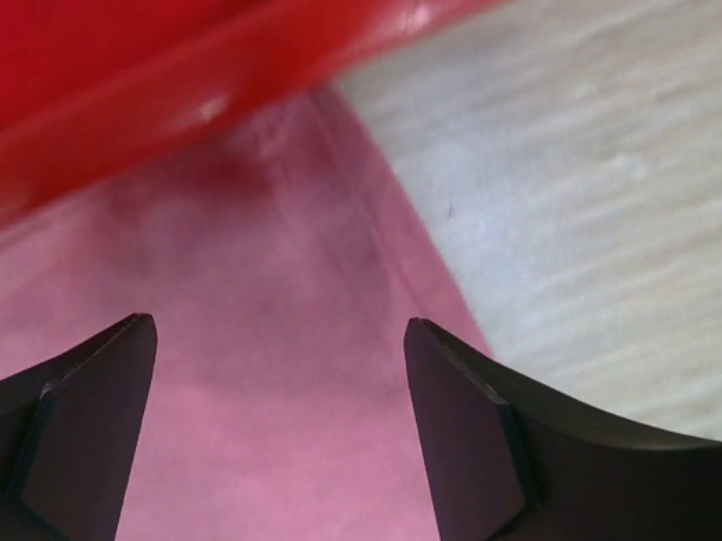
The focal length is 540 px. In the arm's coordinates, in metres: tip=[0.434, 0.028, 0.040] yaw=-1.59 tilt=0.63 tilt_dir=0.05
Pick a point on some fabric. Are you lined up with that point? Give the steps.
Fabric: pixel (273, 246)
Where the gripper would land if lowered straight down: (281, 304)
Error right in the picture ~ -0.002 m
Error up in the picture ~ 0.019 m
Picture right, in the arm's axes = (cos(yaw), sin(yaw)) = (cos(-1.59), sin(-1.59)) = (-0.019, -1.000)
Picture up, in the arm's axes = (-sin(yaw), cos(yaw)) = (1.000, -0.019)
Move = error right * picture right + error up * picture up = -0.002 * (-0.019, -1.000) + 0.019 * (1.000, -0.019) = (0.019, 0.002) m
New position = tip + move = (0.434, 0.028) + (0.019, 0.002) = (0.453, 0.030) m
Distance to move = sqrt(0.019**2 + 0.002**2) = 0.019 m
Lined up (within 0.02 m)? 0.019 < 0.02, so yes
